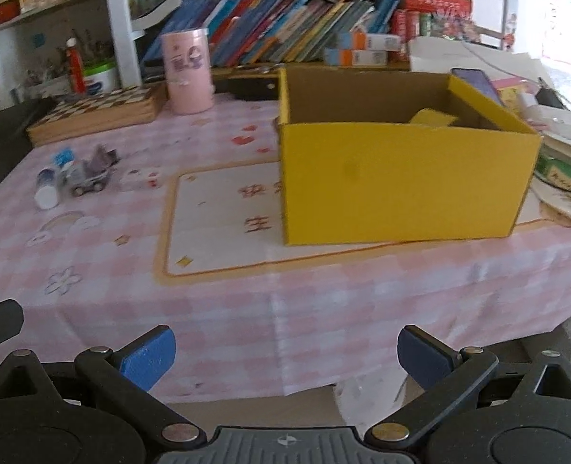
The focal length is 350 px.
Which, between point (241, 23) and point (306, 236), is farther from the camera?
point (241, 23)

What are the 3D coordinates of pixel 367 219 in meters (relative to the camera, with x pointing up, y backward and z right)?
(0.011, -0.305, 0.071)

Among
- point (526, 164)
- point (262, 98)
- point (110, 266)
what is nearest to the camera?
point (526, 164)

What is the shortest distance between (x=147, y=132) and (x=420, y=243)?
48.2 cm

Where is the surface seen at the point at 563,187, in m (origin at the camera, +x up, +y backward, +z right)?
(0.065, -0.377, 0.379)

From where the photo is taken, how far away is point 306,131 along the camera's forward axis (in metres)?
0.254

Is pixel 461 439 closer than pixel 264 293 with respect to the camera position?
Yes

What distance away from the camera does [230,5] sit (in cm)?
69.6

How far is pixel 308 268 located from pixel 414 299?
10.8 cm

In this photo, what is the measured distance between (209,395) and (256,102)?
528 mm

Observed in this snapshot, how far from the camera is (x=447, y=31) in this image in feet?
2.355

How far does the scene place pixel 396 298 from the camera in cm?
31.1

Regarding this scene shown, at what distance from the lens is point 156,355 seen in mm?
108

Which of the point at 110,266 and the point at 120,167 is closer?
the point at 110,266

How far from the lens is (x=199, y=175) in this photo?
43.9 cm

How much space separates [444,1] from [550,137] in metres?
0.576

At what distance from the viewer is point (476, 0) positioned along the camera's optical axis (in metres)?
0.831

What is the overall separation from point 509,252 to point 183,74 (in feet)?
1.907

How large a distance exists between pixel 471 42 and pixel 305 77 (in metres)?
0.649

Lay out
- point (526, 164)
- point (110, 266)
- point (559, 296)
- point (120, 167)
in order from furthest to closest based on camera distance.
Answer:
point (120, 167)
point (559, 296)
point (110, 266)
point (526, 164)

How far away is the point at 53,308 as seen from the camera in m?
0.273

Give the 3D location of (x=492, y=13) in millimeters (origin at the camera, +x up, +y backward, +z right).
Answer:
(698, -833, 654)

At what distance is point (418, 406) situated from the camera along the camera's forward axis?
62 mm
